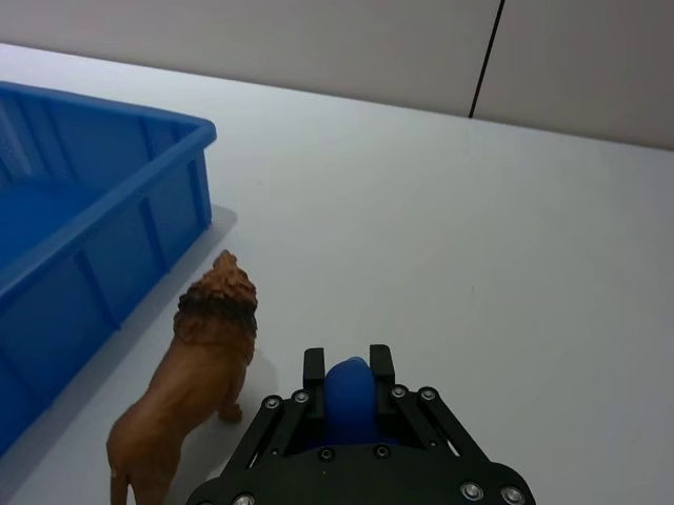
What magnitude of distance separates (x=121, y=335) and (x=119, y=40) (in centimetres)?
47.1

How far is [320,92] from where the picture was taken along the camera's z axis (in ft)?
1.662

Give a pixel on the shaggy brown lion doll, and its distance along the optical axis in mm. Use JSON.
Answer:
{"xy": [200, 379], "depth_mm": 151}

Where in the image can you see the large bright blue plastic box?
(157, 159)

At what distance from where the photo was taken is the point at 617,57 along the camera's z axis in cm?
41.1

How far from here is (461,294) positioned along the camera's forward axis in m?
0.262

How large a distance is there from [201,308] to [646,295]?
28.2 cm

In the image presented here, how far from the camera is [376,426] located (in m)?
0.144

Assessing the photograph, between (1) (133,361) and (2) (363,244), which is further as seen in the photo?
(2) (363,244)

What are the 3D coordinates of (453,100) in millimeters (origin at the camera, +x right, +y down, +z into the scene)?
(136, -176, 476)

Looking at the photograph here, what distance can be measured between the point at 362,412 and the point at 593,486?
114 mm

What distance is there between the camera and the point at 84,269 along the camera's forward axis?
18.4cm

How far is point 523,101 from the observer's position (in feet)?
1.507

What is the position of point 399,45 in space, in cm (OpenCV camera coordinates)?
(7.1, -22.8, 45.3)

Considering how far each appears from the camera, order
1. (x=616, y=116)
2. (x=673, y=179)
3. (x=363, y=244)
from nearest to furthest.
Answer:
(x=363, y=244)
(x=673, y=179)
(x=616, y=116)

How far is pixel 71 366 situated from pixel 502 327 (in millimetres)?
228

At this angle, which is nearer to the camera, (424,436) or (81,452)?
(424,436)

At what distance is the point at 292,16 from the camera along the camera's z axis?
46.1cm

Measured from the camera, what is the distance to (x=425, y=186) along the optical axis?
0.355 m
